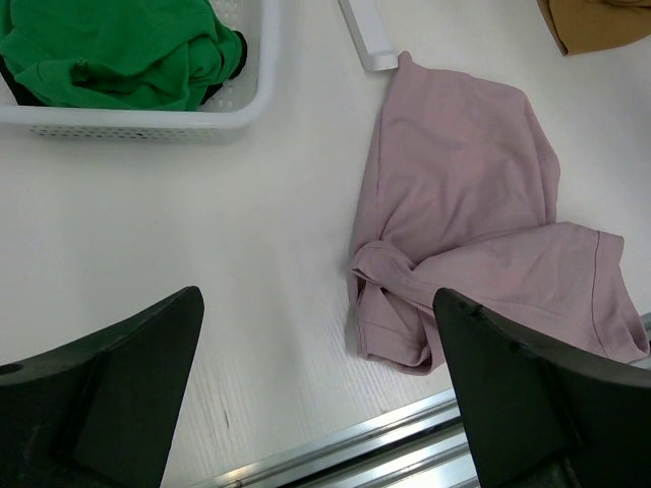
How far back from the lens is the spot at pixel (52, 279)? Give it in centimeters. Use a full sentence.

The distance from the camera to the spot at pixel (52, 279) is 35.8 cm.

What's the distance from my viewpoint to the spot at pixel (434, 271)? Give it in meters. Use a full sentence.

The depth of the spot at pixel (434, 271) is 0.335 m.

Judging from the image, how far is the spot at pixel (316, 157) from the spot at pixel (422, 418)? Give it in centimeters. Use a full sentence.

Measured point to point, the spot at pixel (316, 157) and the spot at pixel (422, 418) are 27.5 cm apart.

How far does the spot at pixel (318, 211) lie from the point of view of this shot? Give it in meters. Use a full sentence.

The camera sees the spot at pixel (318, 211) at a depth of 0.398 m.

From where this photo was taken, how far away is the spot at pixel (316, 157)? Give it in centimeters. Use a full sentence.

The spot at pixel (316, 157) sits 41.2 cm from the camera.

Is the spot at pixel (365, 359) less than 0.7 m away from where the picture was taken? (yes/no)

Yes.

